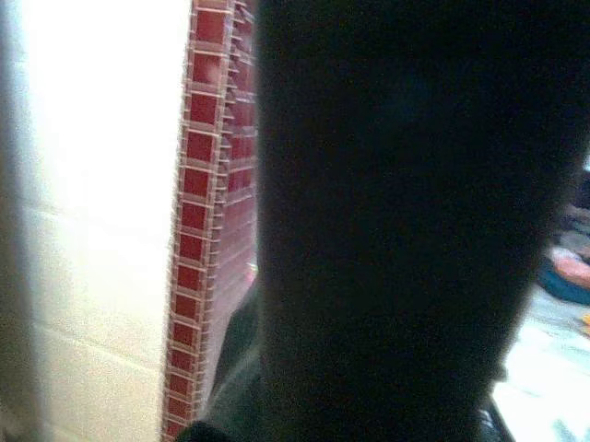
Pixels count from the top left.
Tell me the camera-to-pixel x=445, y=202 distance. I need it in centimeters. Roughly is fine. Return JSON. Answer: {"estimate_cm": 6}
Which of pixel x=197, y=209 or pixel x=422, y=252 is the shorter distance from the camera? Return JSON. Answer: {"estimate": "pixel x=422, y=252"}
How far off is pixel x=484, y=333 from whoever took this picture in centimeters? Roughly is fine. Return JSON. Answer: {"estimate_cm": 7}
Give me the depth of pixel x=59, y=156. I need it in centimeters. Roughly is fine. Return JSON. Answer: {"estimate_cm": 55}
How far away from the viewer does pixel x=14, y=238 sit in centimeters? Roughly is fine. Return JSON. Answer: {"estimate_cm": 64}
